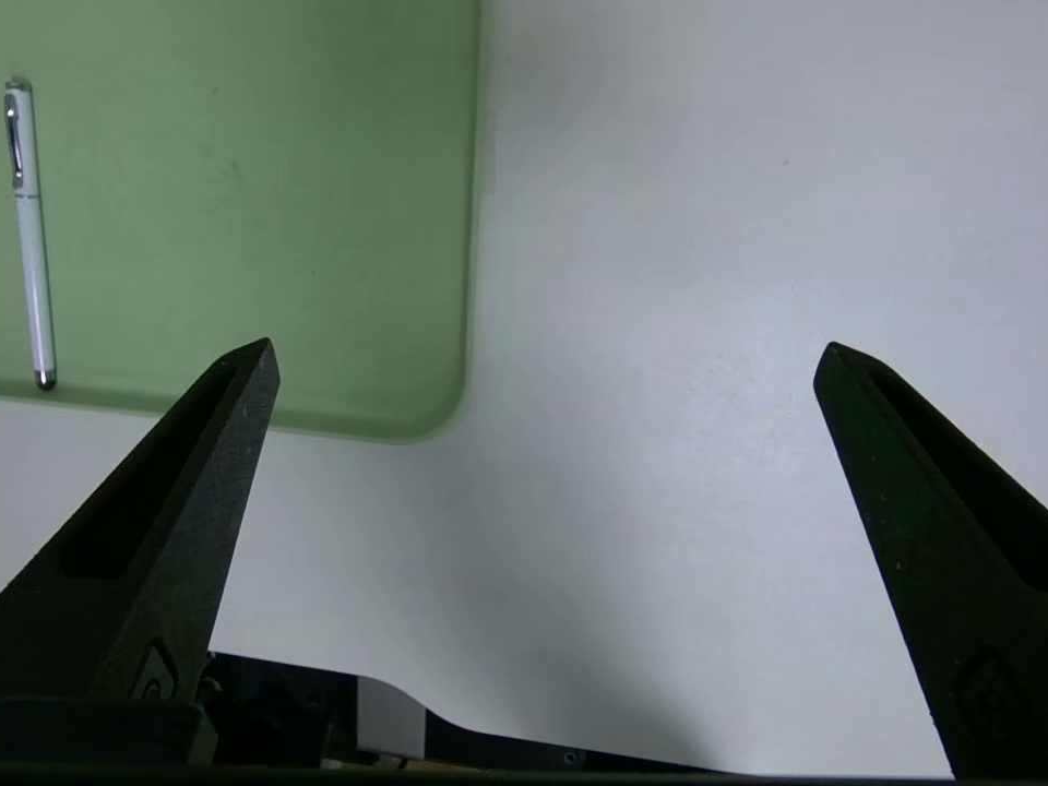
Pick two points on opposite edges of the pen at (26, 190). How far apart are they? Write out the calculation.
True size ≈ 14.0 cm
Endpoints: (16, 78), (44, 389)
Size in the image = √((44 - 16)² + (389 - 78)²) = 312 px
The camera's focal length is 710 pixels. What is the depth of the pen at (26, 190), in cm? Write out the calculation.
Distance = focal length · true size / size in the image = 710 · 14.0 / 312 = 31.9 cm
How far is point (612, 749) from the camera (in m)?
0.358
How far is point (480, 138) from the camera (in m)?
0.294
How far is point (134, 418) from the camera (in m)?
0.345
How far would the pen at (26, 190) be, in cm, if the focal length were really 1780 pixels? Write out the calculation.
Distance = focal length · true size / size in the image = 1780 · 14.0 / 312 = 79.9 cm
